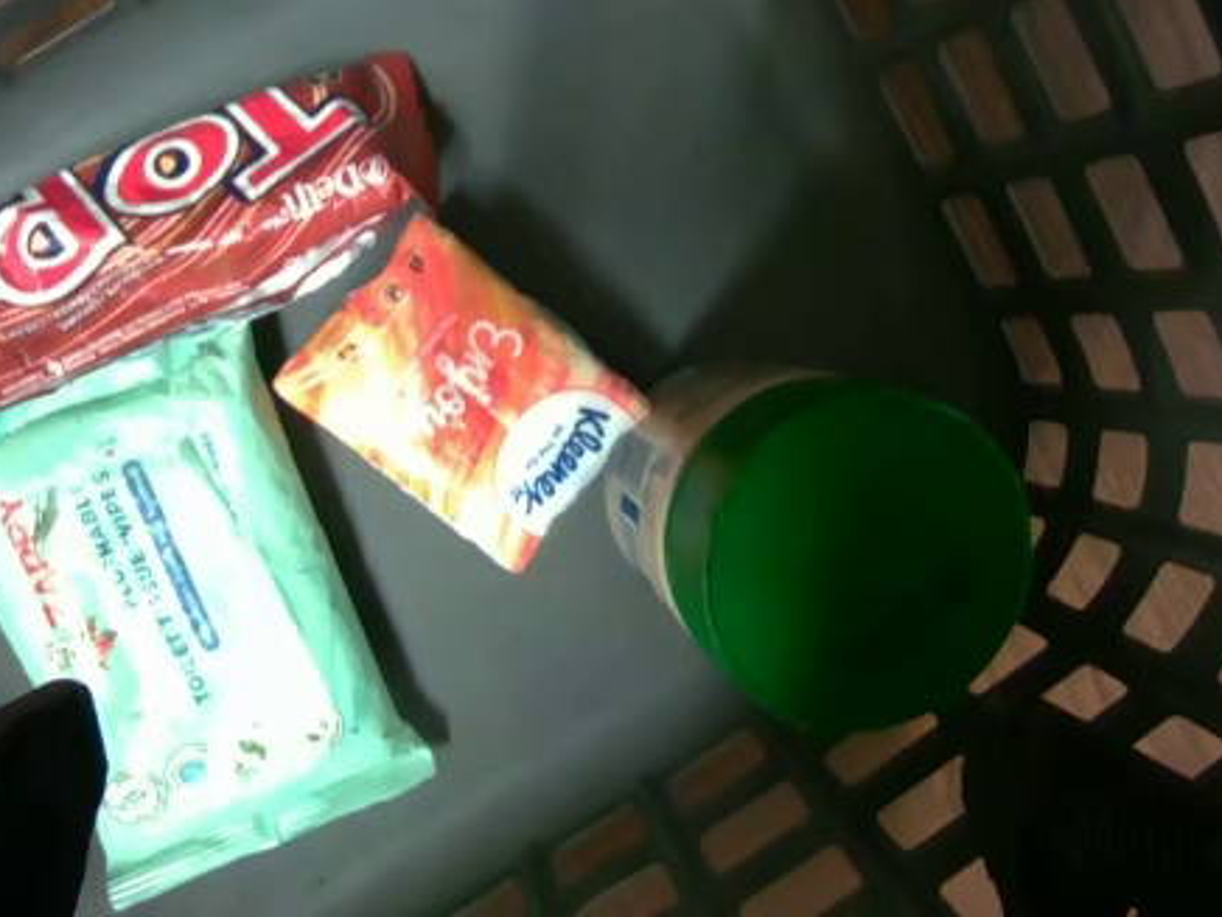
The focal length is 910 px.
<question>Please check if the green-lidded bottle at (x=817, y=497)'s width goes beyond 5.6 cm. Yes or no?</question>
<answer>Yes</answer>
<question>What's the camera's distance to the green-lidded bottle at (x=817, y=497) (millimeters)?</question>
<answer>Close to 165 mm.</answer>
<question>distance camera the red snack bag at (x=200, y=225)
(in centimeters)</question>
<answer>Looks like 19.9 cm.</answer>
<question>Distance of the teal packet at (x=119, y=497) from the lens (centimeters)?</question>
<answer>Around 21.1 cm.</answer>
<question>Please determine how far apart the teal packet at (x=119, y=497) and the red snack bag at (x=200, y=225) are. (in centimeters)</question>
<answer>My estimate is 6.6 cm.</answer>
